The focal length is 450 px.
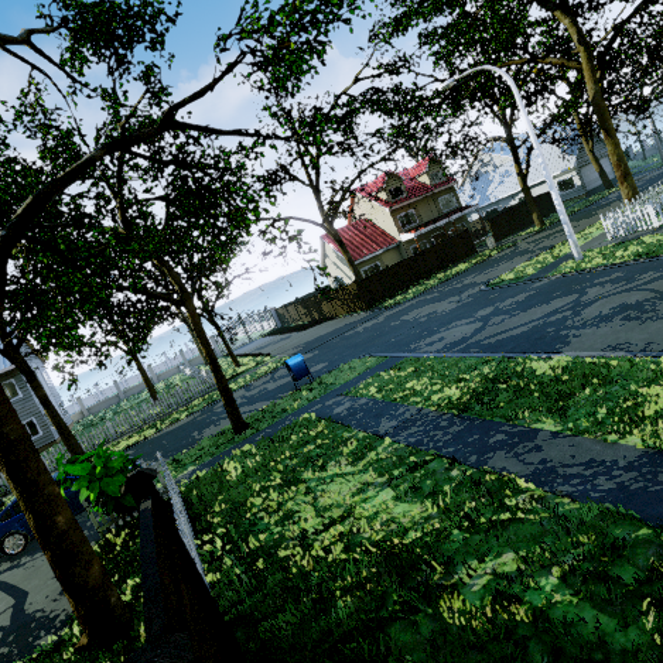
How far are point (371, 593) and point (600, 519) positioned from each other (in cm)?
270

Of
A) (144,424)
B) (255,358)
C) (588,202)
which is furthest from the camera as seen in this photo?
(588,202)

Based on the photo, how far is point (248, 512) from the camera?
8.84 meters

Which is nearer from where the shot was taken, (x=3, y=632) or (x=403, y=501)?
(x=403, y=501)

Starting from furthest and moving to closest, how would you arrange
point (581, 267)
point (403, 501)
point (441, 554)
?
point (581, 267) → point (403, 501) → point (441, 554)

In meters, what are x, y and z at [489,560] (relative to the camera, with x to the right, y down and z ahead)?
(1.75, 2.53, 5.07)

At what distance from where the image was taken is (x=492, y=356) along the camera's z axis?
457 inches

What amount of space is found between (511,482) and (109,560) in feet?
26.7

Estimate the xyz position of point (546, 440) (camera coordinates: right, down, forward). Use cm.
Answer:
(327, 165, 688)

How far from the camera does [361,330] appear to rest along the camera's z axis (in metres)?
25.3

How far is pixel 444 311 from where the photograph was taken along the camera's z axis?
2010cm

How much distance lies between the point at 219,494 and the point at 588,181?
4624cm

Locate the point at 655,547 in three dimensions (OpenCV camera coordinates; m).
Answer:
(3.11, 2.07, 4.36)

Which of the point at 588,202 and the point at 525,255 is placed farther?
the point at 588,202

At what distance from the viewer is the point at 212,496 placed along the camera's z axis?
10.3 metres

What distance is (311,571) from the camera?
6.08 meters

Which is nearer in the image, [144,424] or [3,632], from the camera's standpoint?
[3,632]

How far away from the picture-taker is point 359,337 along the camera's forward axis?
23283 mm

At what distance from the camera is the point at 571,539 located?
4799 mm

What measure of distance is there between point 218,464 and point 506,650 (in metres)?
9.47

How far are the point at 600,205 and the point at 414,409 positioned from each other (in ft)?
99.9

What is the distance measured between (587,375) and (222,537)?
7315mm

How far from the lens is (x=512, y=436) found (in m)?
7.43
